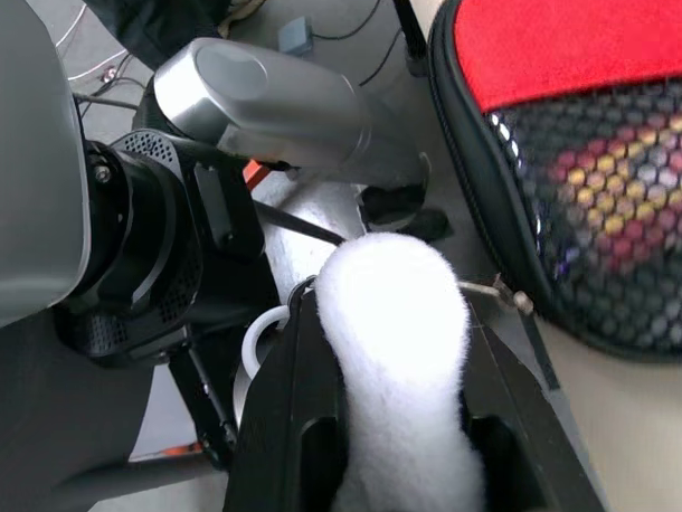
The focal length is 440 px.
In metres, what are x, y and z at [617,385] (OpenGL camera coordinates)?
(0.080, -0.037, -0.128)

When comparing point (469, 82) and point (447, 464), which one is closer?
point (447, 464)

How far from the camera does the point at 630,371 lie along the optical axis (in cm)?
12.8

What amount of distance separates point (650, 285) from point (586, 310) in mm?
17

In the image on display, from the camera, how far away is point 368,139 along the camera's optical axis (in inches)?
17.39

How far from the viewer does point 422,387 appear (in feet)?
0.210

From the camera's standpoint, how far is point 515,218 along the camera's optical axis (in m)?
0.133

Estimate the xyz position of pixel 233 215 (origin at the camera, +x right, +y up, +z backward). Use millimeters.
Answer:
(-41, 15, -166)

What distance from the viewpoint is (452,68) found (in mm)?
147

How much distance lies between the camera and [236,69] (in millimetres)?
313

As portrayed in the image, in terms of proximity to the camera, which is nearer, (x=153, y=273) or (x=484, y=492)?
(x=484, y=492)

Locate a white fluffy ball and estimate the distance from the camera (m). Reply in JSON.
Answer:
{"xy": [398, 357], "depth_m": 0.065}

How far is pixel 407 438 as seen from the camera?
6.2 centimetres

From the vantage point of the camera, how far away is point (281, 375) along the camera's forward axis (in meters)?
0.068

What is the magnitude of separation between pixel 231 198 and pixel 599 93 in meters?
0.128

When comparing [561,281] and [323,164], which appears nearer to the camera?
[561,281]

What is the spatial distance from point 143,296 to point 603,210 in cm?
14.7

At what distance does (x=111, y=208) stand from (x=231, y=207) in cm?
4.2
